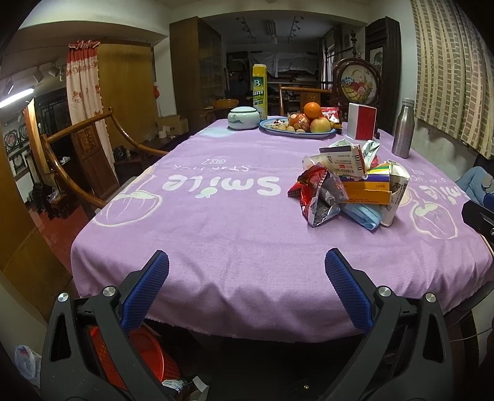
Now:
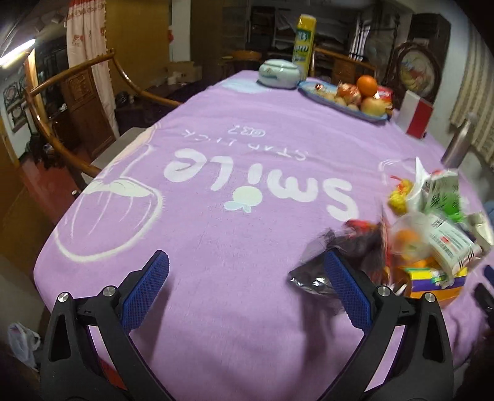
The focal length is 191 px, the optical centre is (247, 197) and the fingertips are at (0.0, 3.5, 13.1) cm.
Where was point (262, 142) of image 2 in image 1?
[221, 165]
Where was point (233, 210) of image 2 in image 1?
[200, 198]
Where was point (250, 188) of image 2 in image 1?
[211, 188]
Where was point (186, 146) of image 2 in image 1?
[175, 173]
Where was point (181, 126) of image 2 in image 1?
[171, 163]
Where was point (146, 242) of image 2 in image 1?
[153, 216]
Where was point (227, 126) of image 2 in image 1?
[201, 160]
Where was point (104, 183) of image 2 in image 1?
[126, 194]
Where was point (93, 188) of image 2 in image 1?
[118, 197]
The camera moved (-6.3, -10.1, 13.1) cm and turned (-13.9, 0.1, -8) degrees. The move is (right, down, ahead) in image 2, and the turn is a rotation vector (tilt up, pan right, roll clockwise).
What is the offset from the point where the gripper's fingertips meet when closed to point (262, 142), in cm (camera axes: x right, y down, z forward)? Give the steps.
In image 1: (221, 165)
Lens distortion: small
Without the rotation = (221, 165) rotated by (13.9, -0.1, 8) degrees = (227, 111)
Disparity in x = 227 - 262 = -35 px
Pixels from centre = 227 - 247 = -20 px
Depth = (focal length · move right - pixels from centre · move ahead) / disparity = (191 · (-6.3) - (-20) · 13.1) / (-35) = (-1203.3 - (-262)) / (-35) = -941.3 / (-35) = 26.9 cm
Right of the camera ≈ 2.2 cm
Down from the camera ≈ -8.1 cm
From the fingertips = (right, down, depth) - fingertips = (2.2, -8.1, 26.9) - (0.0, 3.5, 13.1) = (2.2, -11.6, 13.8) cm
Between the fingers? no
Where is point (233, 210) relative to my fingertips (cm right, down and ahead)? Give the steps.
In image 1: (200, 198)
Lens distortion: small
Without the rotation = (200, 198) rotated by (13.9, -0.1, 8) degrees = (202, 144)
Disparity in y = 144 - 210 = -66 px
Pixels from centre = 144 - 197 = -53 px
Depth = (focal length · move down - pixels from centre · move ahead) / disparity = (191 · (-10.1) - (-53) · 13.1) / (-66) = (-1929.1 - (-694.3)) / (-66) = -1234.8 / (-66) = 18.7 cm
Right of the camera = (x - centre x) · depth / focal length = (233 - 247) · 18.7 / 191 = -1.4 cm
Down from the camera = (y - centre y) · depth / focal length = (210 - 197) · 18.7 / 191 = 1.3 cm
From the fingertips = (right, down, depth) - fingertips = (-1.4, 1.3, 18.7) - (0.0, 3.5, 13.1) = (-1.4, -2.2, 5.6) cm
Between the fingers? no
